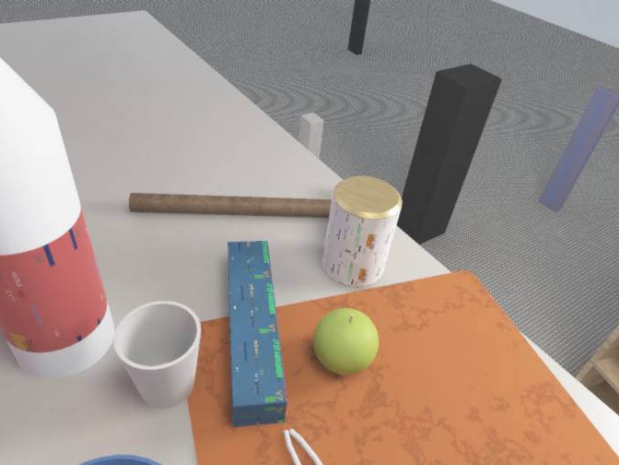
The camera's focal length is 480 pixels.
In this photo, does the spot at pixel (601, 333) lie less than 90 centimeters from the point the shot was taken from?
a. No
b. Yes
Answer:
a
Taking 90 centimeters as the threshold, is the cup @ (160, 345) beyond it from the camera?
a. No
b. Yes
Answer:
a
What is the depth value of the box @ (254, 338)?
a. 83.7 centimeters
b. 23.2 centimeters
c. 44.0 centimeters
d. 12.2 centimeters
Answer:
c
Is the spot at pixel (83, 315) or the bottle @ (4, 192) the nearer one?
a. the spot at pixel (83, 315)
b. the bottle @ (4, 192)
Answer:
b
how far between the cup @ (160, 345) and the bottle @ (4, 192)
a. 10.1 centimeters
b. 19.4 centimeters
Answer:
b
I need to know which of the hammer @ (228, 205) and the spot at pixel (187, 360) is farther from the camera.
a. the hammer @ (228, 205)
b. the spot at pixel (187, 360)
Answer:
a
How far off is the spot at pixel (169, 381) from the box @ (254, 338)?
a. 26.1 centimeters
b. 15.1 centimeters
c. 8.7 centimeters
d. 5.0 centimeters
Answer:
c
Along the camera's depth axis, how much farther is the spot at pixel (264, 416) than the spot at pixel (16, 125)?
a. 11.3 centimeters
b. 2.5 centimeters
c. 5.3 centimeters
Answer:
a
